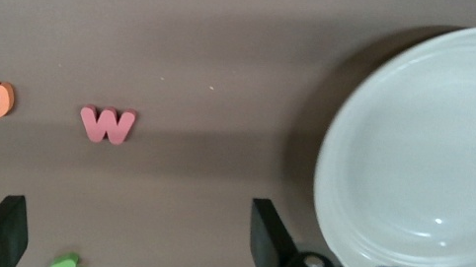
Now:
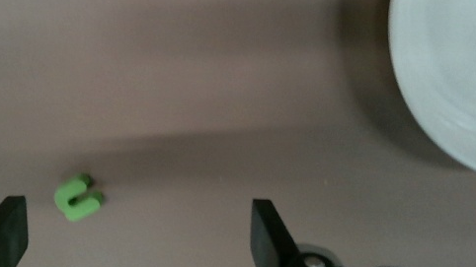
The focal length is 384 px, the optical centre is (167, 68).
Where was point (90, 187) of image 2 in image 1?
[78, 264]
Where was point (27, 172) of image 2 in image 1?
[29, 247]
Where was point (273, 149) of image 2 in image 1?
[224, 250]
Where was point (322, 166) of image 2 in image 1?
out of view
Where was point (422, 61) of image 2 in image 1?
[339, 201]
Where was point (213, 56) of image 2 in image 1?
[185, 178]
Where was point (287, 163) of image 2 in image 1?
[235, 261]
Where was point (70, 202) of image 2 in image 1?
out of view
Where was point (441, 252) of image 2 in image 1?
out of view
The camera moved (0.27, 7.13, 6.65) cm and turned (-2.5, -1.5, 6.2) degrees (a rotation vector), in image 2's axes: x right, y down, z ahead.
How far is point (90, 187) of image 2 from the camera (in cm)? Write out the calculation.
Same point in image 1: (78, 264)
Lens distortion: small
Without the rotation = (78, 264) rotated by (2.5, 1.5, -6.2) degrees = (110, 250)
Parallax in y = 250 - 187 = 63 px
Pixels from centre = 250 - 68 = 182 px
Depth = (focal length * move down - pixels from centre * move ahead) / parallax = (384 * 7.13 - 182 * 6.65) / 63 = (2737.92 - 1210.3) / 63 = 1527.62 / 63 = 24.2 cm
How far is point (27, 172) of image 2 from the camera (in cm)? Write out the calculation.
Same point in image 1: (29, 247)
Lens distortion: small
Without the rotation = (29, 247) rotated by (2.5, 1.5, -6.2) degrees = (61, 238)
Parallax in y = 238 - 172 = 66 px
Pixels from centre = 238 - 68 = 170 px
Depth = (focal length * move down - pixels from centre * move ahead) / parallax = (384 * 7.13 - 170 * 6.65) / 66 = (2737.92 - 1130.5) / 66 = 1607.42 / 66 = 24.4 cm
